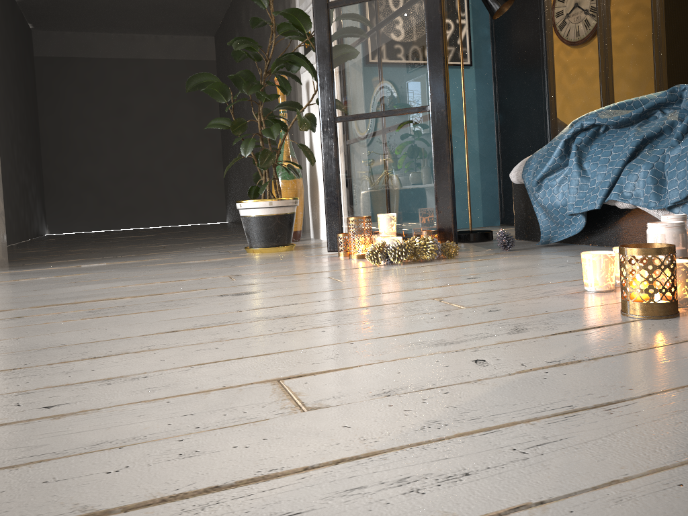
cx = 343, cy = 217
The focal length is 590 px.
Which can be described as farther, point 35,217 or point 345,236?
point 35,217

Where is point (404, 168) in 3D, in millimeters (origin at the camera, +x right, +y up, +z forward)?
(284, 226, 2775)

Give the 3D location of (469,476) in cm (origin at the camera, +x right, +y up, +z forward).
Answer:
(12, -25, 57)

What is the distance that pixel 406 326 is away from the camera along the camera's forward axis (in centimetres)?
123

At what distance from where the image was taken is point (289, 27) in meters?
3.24

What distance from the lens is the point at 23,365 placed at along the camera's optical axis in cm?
110

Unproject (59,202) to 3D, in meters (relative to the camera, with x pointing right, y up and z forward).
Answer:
(-4.23, 0.22, 8.84)

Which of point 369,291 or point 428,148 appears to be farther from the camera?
point 428,148

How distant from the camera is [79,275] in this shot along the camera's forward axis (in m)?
2.68

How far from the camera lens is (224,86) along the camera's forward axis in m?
3.24

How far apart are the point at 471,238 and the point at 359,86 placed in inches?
39.0

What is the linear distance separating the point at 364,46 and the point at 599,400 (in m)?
2.33

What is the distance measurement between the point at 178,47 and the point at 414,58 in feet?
24.8

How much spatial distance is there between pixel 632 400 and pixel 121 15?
884cm

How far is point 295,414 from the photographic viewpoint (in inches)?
29.9

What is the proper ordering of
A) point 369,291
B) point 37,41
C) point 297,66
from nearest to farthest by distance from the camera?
point 369,291 < point 297,66 < point 37,41

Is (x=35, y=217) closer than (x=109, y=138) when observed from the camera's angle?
Yes

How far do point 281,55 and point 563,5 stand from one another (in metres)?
1.88

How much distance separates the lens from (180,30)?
9.14 meters

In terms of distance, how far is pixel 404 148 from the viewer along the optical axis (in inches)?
109

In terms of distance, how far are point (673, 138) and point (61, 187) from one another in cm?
863

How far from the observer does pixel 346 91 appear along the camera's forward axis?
2.88m

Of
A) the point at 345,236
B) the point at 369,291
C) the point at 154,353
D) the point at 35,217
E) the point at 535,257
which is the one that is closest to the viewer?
the point at 154,353
